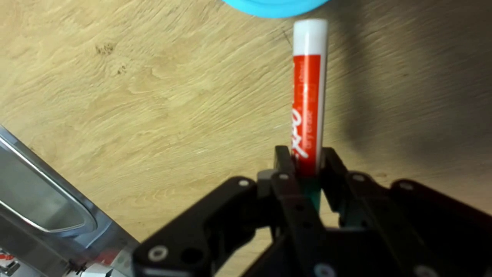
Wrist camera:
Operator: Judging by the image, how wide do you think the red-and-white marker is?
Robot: 1.5 cm
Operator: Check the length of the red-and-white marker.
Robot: 7.9 cm
